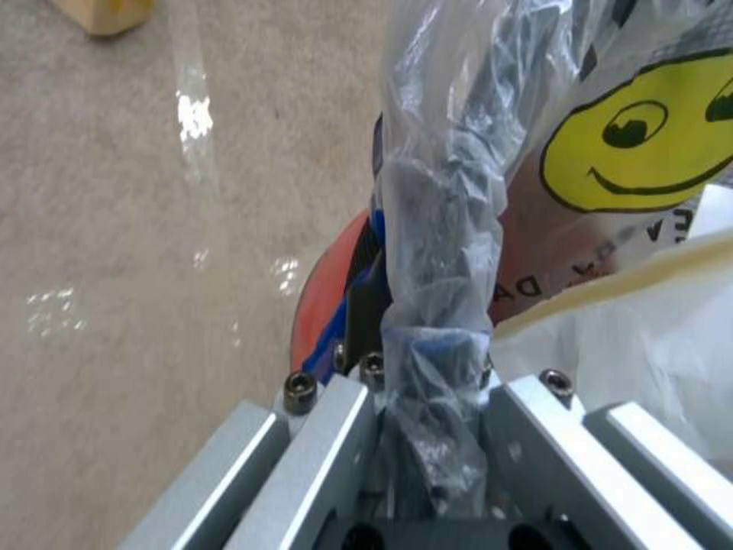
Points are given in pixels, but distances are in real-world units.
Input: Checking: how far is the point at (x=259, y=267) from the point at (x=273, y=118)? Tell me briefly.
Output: Estimated: 195 millimetres.
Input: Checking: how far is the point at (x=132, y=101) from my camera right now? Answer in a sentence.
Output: It's roughly 498 millimetres from the lens.
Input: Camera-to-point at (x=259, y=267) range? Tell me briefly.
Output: Maybe 500 millimetres.
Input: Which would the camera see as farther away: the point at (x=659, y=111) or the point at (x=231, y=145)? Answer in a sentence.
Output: The farther one is the point at (x=231, y=145).
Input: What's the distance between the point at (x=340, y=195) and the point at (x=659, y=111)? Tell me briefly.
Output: Somewhere around 481 millimetres.
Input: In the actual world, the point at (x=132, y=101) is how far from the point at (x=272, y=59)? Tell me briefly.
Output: Around 222 millimetres, point to point.
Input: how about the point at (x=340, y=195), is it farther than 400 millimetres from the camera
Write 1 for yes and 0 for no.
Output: 1
